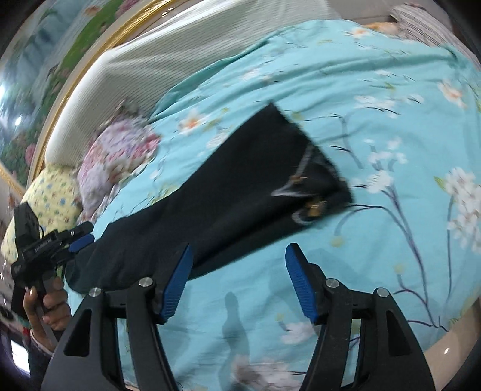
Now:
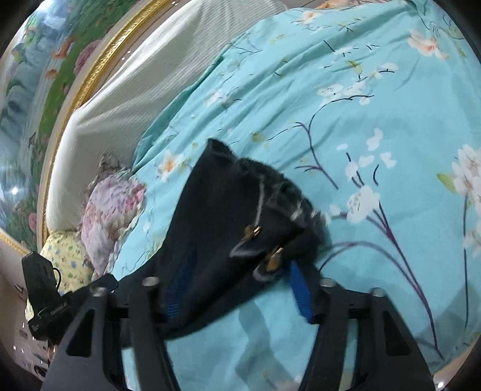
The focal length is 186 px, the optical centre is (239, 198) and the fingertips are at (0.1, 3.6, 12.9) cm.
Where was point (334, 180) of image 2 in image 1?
[360, 161]
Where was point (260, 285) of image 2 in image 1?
[297, 227]
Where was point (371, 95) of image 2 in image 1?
[399, 113]
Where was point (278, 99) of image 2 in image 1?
[319, 92]
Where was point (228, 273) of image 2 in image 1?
[269, 209]
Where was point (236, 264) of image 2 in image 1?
[279, 202]
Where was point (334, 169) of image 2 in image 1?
[360, 154]
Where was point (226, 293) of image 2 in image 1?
[262, 229]
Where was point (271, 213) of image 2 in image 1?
[317, 168]
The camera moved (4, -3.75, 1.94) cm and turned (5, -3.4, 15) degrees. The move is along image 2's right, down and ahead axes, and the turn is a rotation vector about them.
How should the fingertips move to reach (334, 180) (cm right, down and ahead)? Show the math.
Same point in image 1: (360, 161)
Lens distortion: too large to triangulate
Estimated depth: about 11.8 cm
Right of the camera: about 6.7 cm
Down from the camera: about -1.3 cm
From the fingertips = (right, down, depth) - fingertips = (6.7, -1.3, 11.8) - (0.1, 3.6, 12.9) = (6.6, -4.9, -1.1) cm
Between the fingers? no
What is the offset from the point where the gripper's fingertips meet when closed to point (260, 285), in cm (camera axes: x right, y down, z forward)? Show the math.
Same point in image 1: (297, 227)
Lens distortion: too large to triangulate
Estimated depth: about 11.8 cm
Right of the camera: about 1.5 cm
Down from the camera: about 6.0 cm
From the fingertips = (right, down, depth) - fingertips = (1.5, 6.0, 11.8) - (0.1, 3.6, 12.9) = (1.4, 2.4, -1.1) cm
Between the fingers? no
